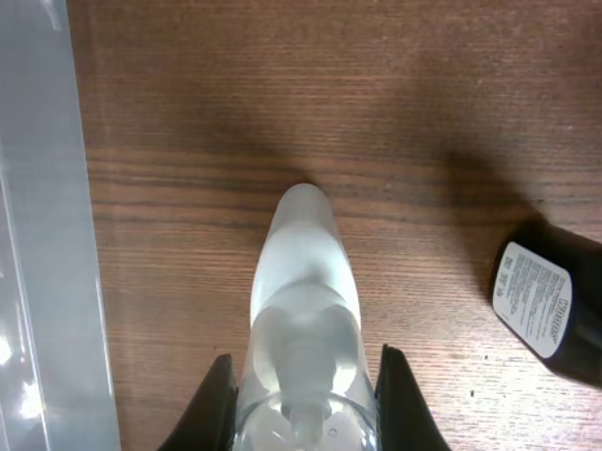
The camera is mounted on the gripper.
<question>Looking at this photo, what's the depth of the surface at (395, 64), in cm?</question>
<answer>19.6 cm</answer>
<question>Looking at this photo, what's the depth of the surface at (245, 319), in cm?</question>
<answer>22.5 cm</answer>
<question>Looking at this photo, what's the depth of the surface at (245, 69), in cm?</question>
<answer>19.8 cm</answer>
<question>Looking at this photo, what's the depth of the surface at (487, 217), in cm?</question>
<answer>21.0 cm</answer>
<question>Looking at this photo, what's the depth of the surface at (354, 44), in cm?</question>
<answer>19.5 cm</answer>
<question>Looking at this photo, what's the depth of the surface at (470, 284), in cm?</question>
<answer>21.7 cm</answer>
